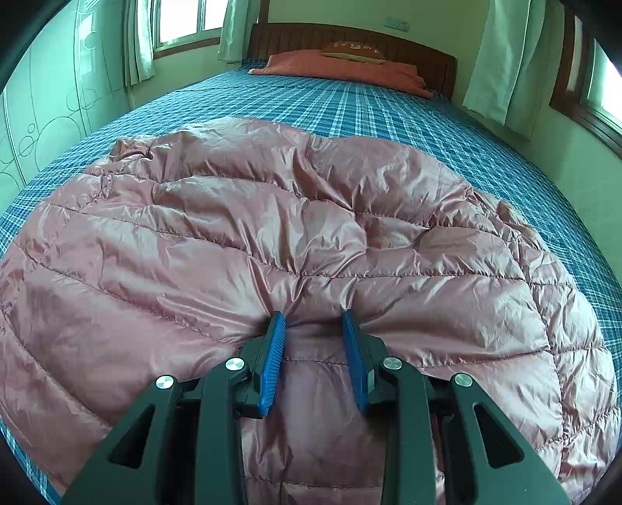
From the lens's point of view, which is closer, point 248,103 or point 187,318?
point 187,318

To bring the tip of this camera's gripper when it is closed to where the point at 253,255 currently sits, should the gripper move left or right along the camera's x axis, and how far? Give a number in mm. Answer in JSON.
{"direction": "left", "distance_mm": 36}

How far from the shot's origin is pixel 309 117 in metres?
0.40

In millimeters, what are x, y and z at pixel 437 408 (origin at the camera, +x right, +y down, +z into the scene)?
(42, 50, 63)

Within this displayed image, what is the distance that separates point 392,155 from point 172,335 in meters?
0.20

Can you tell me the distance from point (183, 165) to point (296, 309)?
15.0 centimetres

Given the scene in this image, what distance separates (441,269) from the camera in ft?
0.43

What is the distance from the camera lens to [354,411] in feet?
0.29

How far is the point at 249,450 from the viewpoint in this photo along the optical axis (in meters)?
0.07

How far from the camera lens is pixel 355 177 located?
164 mm

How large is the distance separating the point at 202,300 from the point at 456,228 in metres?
0.17

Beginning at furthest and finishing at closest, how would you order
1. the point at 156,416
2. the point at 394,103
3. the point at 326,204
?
the point at 394,103 → the point at 326,204 → the point at 156,416

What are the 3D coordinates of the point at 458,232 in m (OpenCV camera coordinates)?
(0.103, -0.021, 0.148)

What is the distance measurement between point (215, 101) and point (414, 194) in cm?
60.6

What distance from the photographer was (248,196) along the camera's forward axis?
0.15 meters

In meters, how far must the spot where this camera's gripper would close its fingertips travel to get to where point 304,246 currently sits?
0.05

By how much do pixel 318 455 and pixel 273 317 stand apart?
0.07 metres

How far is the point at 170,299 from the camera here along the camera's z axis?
0.11 meters

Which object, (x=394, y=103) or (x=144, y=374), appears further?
(x=394, y=103)

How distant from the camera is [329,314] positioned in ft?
0.40

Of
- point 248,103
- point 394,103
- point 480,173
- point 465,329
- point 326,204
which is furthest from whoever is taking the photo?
point 394,103

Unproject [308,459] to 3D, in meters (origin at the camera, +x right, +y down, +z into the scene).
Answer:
(-0.003, 0.081, 0.074)

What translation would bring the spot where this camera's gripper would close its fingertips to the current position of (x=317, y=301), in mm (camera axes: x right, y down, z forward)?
(0, -16, -5)

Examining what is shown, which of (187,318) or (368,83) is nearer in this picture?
(187,318)

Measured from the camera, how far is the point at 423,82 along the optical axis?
98.9cm

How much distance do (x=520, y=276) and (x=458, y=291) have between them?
66 mm

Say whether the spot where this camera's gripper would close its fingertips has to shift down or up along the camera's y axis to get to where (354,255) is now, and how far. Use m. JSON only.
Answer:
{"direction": "up", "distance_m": 0.040}
